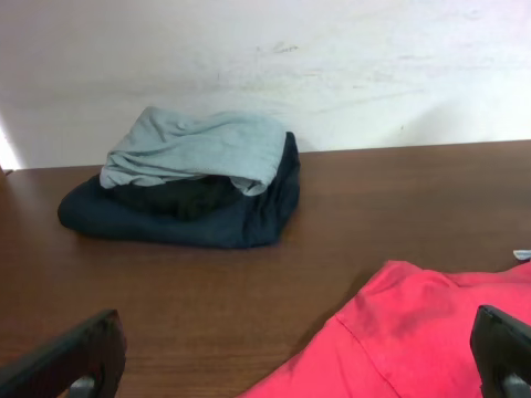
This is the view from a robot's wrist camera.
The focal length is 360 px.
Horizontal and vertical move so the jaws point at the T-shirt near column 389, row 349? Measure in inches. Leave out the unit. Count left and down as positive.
[-2.6, +5.6]
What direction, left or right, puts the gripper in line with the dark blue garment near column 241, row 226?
left
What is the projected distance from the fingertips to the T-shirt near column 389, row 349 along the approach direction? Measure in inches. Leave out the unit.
4.6
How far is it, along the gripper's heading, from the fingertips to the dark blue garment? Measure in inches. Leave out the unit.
10.7
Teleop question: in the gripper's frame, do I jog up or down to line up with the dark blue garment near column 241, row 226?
down
